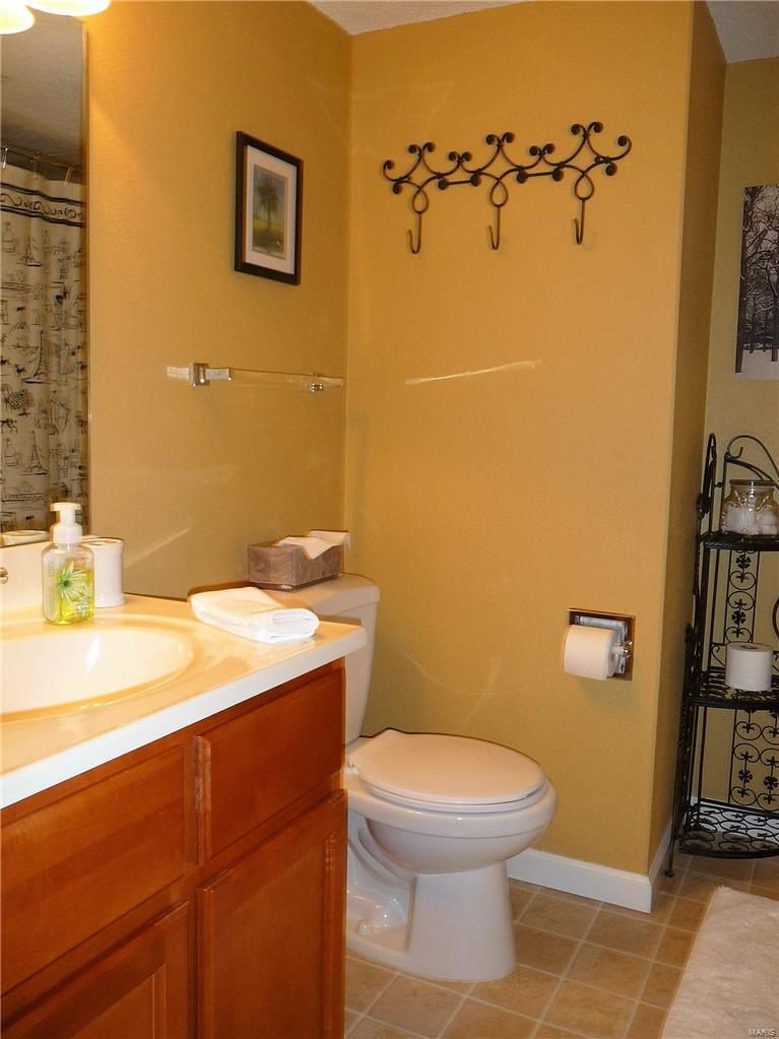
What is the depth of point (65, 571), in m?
1.294
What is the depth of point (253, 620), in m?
1.308
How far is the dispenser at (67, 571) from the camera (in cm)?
132.3
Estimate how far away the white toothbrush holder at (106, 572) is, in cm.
145.1
